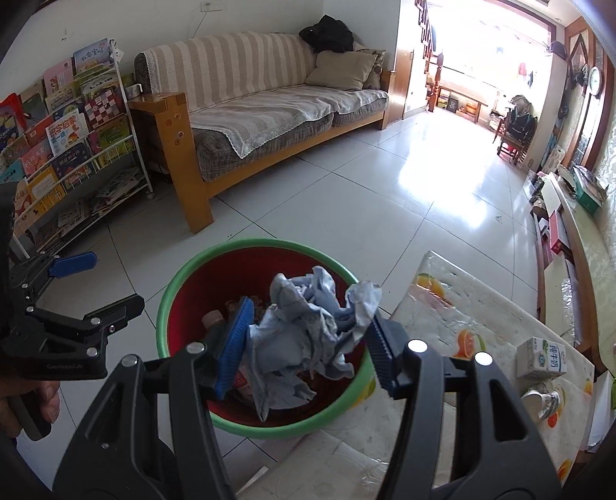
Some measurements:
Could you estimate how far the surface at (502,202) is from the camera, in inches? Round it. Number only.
51
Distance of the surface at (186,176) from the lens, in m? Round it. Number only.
0.78
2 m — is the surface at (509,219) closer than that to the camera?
Yep.
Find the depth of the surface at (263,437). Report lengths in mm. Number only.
151
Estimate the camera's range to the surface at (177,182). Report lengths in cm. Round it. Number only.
77
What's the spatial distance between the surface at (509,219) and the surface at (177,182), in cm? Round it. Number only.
189
